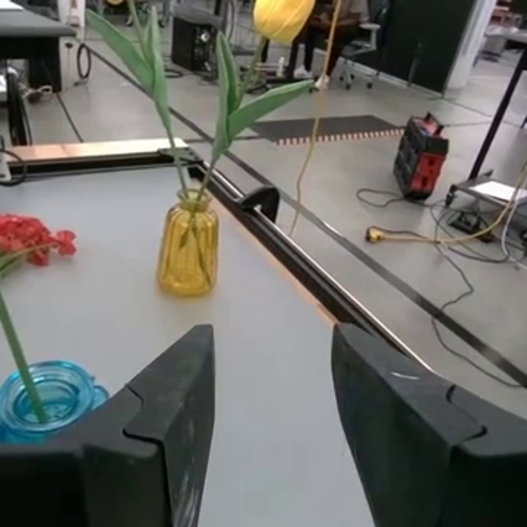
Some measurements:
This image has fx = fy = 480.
- where's the blue vase near <70, 394> from the tool tip, lateral vertical and depth
In inches, please. Reply in plain English.
- Go 3.6 inches to the left, 3.6 inches down and 4.3 inches forward.
- where's the yellow tulip from the tool tip, lateral vertical and depth
In inches, please. Reply in plain English.
- Go 0.9 inches to the right, 3.6 inches up and 10.2 inches forward.
- From the wrist camera, does the yellow vase near <191, 224> show up left or right of the gripper? Reply in plain English.
- That's left.
- How much farther forward along the tool axis is the yellow vase near <191, 224> than the fingertips (inches)? Reply in plain English.
- I'd say 14.9 inches.
